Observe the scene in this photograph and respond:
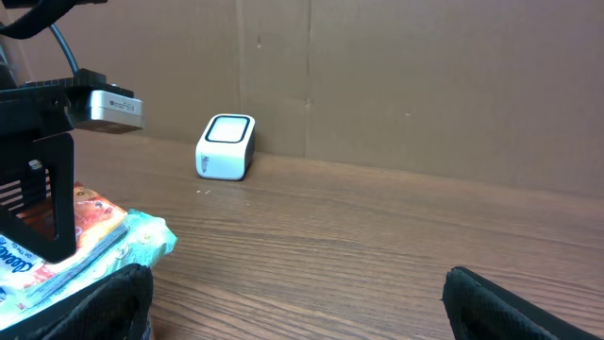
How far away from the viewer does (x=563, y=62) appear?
468 millimetres

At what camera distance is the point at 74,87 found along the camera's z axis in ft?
0.685

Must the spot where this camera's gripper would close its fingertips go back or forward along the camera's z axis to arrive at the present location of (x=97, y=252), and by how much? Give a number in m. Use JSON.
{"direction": "forward", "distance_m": 0.092}

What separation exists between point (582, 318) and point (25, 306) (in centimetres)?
46.1

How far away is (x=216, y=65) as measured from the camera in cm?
63.5

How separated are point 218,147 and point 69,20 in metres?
0.522

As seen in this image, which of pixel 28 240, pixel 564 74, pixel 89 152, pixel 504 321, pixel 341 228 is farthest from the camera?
pixel 89 152

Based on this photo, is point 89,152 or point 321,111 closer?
point 321,111

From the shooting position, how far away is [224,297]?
31.5cm

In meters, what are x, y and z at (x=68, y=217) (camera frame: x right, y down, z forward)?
(-0.146, 0.031, 0.192)

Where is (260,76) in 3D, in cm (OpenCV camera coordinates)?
(-7.9, -18.6, 61.7)

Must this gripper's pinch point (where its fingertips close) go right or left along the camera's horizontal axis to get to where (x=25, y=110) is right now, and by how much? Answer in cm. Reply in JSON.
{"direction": "left", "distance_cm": 15.5}

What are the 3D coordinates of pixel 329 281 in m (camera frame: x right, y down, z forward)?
(0.034, 0.126, 0.339)

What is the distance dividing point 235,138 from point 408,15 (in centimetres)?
35.9

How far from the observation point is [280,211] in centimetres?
46.7

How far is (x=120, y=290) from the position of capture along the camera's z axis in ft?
0.262

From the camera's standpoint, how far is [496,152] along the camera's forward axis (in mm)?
546

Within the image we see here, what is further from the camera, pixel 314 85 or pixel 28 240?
pixel 314 85

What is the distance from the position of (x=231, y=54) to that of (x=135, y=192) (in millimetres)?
321

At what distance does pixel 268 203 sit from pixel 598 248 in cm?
45.7

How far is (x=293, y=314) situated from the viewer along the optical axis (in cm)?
30.0

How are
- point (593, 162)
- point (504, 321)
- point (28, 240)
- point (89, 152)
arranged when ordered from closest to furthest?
point (504, 321), point (28, 240), point (593, 162), point (89, 152)

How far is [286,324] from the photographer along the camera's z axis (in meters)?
0.290

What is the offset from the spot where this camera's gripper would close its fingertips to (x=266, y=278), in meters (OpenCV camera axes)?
(-0.036, 0.087, 0.247)

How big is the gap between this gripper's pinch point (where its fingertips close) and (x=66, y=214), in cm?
17.7

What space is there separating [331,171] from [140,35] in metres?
0.508
